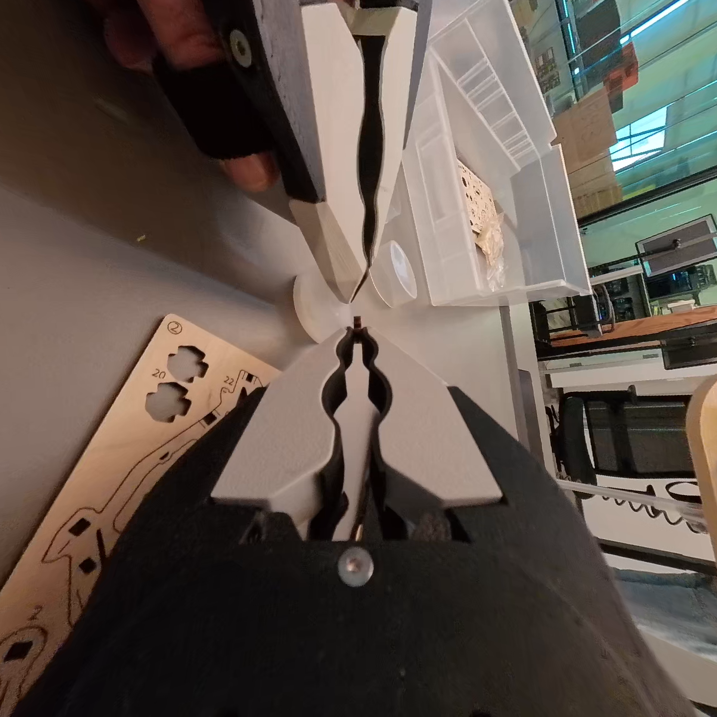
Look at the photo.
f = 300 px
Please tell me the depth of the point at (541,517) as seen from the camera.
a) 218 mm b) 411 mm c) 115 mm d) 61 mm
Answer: d
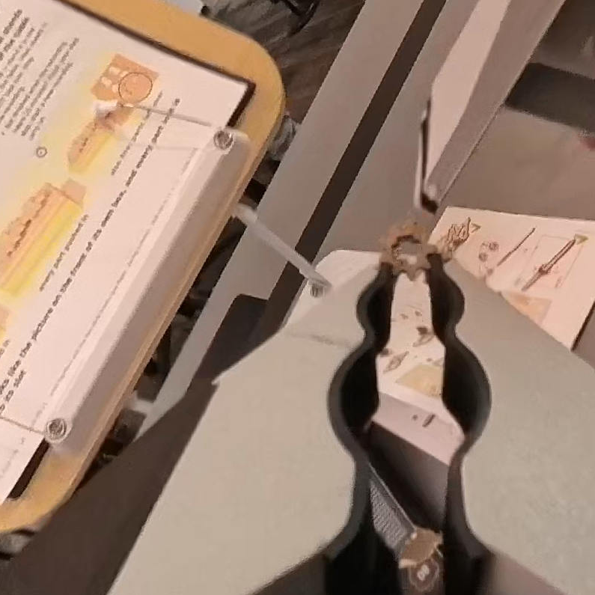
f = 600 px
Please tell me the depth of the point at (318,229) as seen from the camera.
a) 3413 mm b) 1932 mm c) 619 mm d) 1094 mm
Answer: c
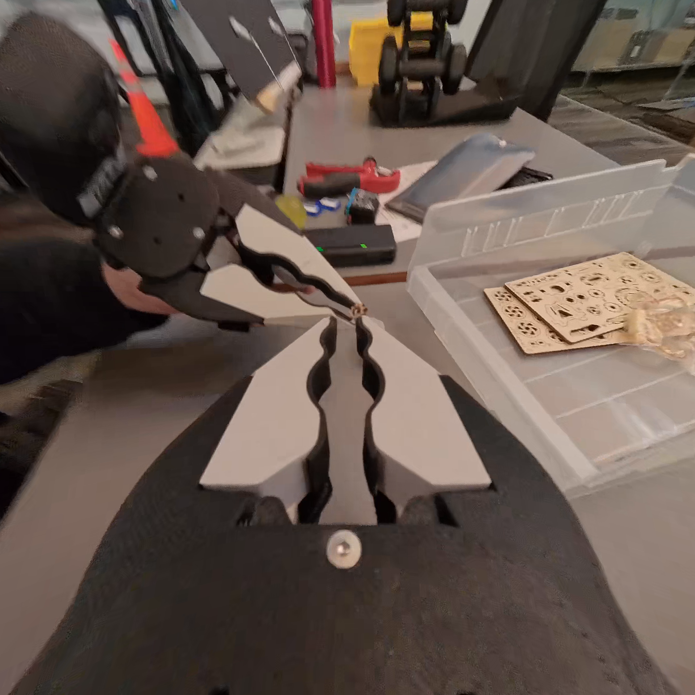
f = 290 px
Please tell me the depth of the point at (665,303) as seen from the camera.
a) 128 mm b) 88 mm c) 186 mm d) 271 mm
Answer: d
